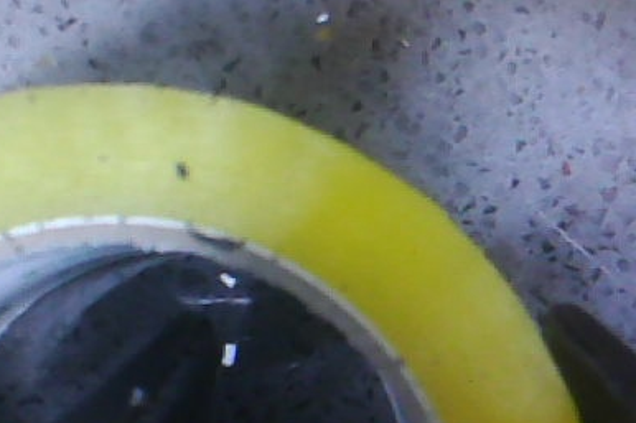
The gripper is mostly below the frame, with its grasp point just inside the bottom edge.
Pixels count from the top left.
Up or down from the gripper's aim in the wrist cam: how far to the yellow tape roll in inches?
1.8 inches up
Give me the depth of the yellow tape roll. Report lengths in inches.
Roughly 3.2 inches
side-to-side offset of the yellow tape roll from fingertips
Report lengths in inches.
1.4 inches left
